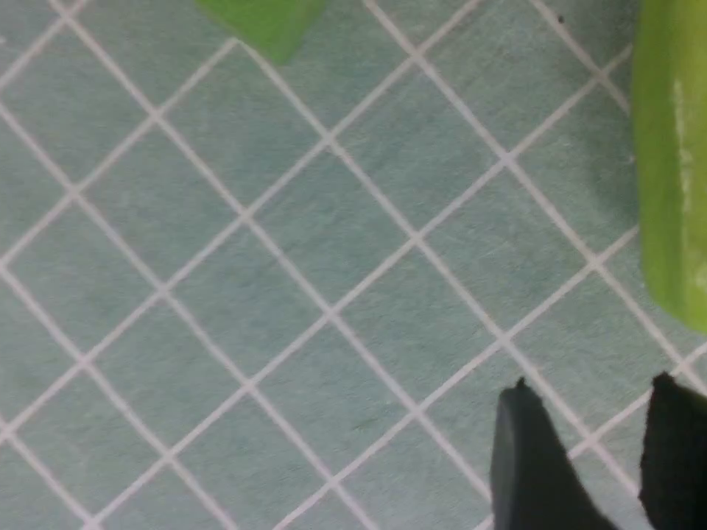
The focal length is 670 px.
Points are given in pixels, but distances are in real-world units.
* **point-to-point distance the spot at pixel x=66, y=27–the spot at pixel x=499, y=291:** 0.181 m.
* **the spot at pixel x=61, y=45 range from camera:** 0.240 m.
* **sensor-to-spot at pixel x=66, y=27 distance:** 0.239 m.
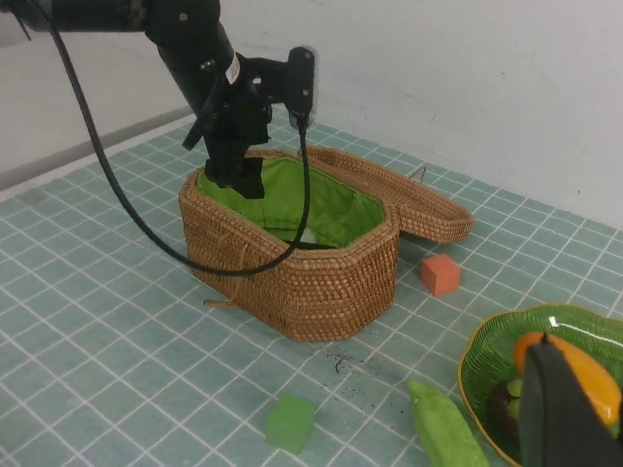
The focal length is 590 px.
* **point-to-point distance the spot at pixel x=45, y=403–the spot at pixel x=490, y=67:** 0.717 m.
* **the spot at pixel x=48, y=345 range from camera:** 0.691 m.
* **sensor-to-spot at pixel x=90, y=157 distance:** 1.074 m.
